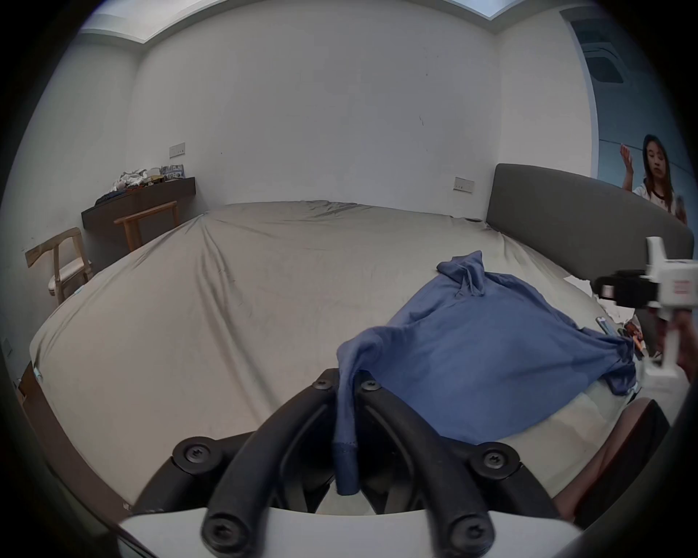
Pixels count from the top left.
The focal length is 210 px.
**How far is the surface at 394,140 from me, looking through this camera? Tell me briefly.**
It's about 113.2 cm away.

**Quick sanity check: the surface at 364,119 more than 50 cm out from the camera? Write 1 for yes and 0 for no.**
1

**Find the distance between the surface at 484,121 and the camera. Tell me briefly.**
101.3 cm.

